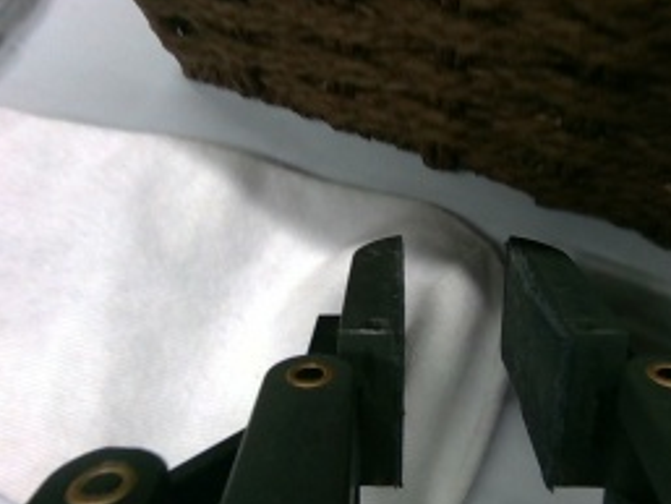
More than 30 centimetres between the camera and the point at (669,267)?
nope
Along the viewing direction, how far away is the sock at pixel (113,299)? Reply in plain English.
The distance from the camera to the sock at pixel (113,299) is 13.7 centimetres.
What's the camera's distance to the point at (218,103)? Reply in plain English.
The point at (218,103) has a depth from the camera of 15.9 centimetres.
distance camera the point at (570,225)
Reply in plain English.
The depth of the point at (570,225) is 12.3 centimetres.
